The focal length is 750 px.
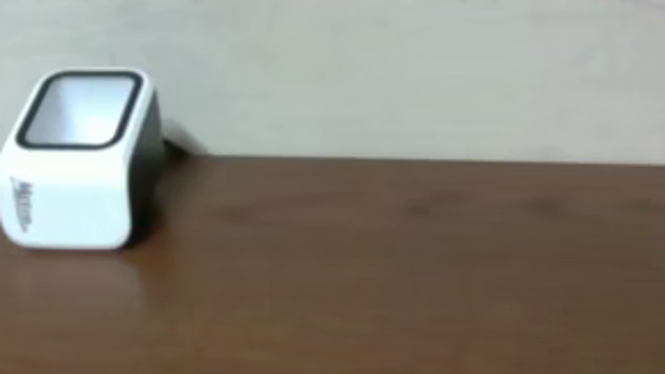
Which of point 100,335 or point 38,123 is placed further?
point 38,123

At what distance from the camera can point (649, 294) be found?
0.428 metres

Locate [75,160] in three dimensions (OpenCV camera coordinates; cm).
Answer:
(-15.7, -1.5, 46.7)

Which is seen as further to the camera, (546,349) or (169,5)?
(169,5)

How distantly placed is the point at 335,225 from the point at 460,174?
12.3 centimetres

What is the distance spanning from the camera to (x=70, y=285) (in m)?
0.453

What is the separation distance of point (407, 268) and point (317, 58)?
19.6 cm

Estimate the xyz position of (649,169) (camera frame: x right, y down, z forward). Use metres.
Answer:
(0.247, -0.013, 0.581)

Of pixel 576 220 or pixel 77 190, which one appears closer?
pixel 77 190

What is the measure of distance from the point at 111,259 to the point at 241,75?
0.187 m

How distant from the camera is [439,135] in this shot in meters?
0.592

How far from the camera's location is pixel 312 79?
1.922 feet

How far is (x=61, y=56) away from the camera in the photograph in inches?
23.68

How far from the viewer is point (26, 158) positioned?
0.469 meters

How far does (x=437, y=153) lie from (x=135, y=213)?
0.242 metres

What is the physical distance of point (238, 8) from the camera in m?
0.570

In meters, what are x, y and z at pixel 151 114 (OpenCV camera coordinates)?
(-0.122, -0.048, 0.519)

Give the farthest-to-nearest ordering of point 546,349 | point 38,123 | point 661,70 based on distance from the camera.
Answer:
point 661,70 → point 38,123 → point 546,349

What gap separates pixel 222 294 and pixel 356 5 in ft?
0.792

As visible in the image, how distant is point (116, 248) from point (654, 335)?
0.331m

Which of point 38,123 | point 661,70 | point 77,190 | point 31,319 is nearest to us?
point 31,319

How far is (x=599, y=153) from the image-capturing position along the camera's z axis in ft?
1.917

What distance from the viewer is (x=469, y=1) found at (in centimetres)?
54.7
